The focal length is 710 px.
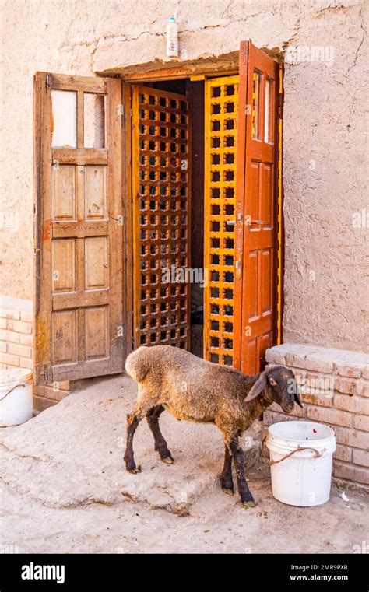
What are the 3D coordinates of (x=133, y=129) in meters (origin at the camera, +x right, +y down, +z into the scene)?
(-0.51, -1.66, 7.07)

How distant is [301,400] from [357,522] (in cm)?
106

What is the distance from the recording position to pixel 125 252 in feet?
23.3

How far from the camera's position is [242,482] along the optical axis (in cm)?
510

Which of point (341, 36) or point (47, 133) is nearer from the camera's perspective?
point (341, 36)

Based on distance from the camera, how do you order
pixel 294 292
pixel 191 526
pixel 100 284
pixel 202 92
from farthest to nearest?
pixel 202 92 → pixel 100 284 → pixel 294 292 → pixel 191 526

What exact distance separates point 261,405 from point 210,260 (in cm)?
204

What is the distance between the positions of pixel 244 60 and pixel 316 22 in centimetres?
88

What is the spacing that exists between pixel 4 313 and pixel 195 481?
355 centimetres

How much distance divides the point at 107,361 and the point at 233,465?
191 centimetres

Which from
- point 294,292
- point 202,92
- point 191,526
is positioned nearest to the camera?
point 191,526

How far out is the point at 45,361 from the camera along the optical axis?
21.7 ft

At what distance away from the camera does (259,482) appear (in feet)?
18.2

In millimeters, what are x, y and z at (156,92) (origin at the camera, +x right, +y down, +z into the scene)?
(-294, -2099, 7305)

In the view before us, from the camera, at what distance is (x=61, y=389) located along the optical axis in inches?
286

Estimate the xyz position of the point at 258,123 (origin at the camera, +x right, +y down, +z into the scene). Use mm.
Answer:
(584, -1359, 5559)

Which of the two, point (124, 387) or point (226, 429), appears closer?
point (226, 429)

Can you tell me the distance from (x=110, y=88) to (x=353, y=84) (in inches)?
98.8

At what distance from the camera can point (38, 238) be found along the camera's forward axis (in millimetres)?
6449

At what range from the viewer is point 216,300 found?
268 inches

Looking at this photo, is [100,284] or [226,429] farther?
[100,284]

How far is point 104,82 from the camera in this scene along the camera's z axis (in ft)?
22.2

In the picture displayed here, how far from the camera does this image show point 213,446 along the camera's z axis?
5820 millimetres
